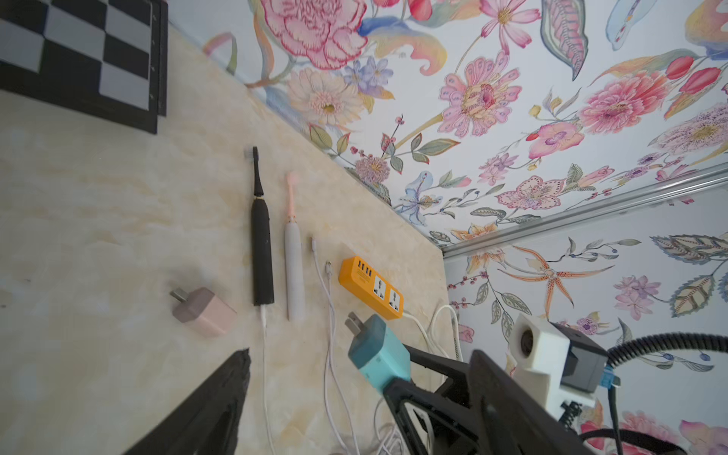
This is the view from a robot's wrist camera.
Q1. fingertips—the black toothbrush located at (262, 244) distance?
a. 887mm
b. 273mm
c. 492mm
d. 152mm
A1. b

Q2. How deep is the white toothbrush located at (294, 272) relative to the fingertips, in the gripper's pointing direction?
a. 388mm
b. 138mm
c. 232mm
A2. c

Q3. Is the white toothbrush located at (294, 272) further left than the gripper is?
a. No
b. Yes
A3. b

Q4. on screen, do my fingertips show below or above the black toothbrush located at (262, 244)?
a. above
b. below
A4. b

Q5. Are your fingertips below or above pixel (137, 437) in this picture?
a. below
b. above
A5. b

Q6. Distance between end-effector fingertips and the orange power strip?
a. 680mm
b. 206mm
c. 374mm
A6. c

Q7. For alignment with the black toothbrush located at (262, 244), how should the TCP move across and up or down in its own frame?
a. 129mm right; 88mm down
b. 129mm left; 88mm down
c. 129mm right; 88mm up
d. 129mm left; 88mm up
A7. b

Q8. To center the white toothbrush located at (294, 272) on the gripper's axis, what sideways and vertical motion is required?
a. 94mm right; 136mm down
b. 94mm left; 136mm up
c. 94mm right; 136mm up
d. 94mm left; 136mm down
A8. d

